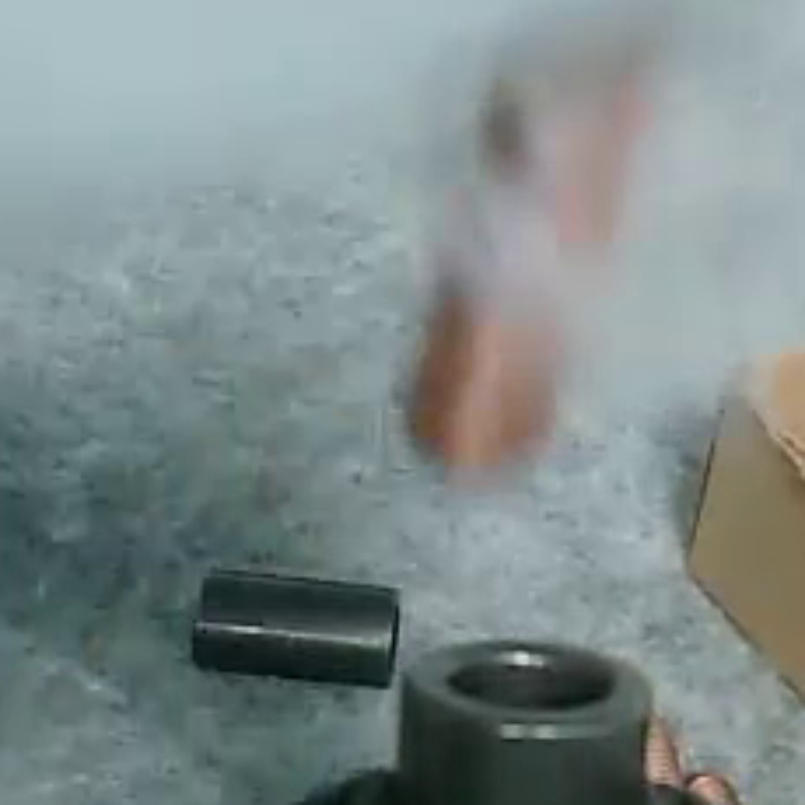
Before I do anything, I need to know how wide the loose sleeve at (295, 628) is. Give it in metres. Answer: About 0.020 m.
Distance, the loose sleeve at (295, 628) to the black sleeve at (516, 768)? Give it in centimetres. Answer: It comes to 18.1 cm.
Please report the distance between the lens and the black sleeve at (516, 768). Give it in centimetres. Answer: 11.3 cm.
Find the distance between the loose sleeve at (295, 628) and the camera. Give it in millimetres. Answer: 287 mm, roughly.
